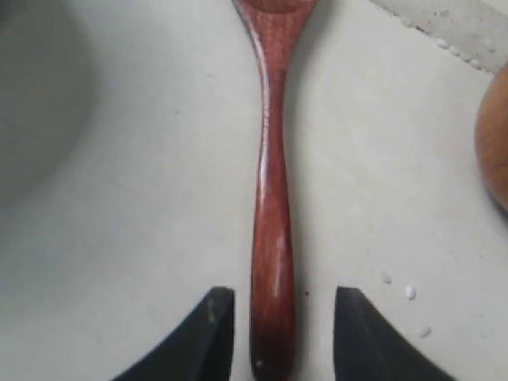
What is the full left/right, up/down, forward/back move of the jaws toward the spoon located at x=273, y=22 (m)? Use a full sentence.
To bring the fingertips to the spoon located at x=273, y=22, the gripper must move 0.004 m left, 0.075 m up and 0.078 m forward.

